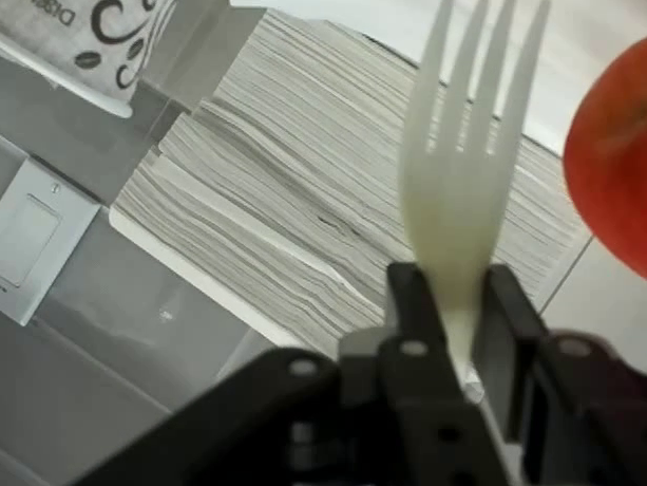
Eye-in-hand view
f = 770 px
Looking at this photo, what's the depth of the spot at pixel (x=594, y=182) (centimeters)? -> Estimated at 19.8 centimeters.
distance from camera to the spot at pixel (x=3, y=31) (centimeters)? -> Approximately 21.1 centimeters.
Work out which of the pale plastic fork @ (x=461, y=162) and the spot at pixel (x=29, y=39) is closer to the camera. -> the pale plastic fork @ (x=461, y=162)
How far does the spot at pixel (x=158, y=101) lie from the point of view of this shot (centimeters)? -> 58.9 centimeters, roughly.
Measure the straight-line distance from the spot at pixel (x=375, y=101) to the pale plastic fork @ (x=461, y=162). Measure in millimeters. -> Roughly 318 millimeters.
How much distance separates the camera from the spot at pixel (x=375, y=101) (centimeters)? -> The spot at pixel (x=375, y=101) sits about 47.8 centimeters away.
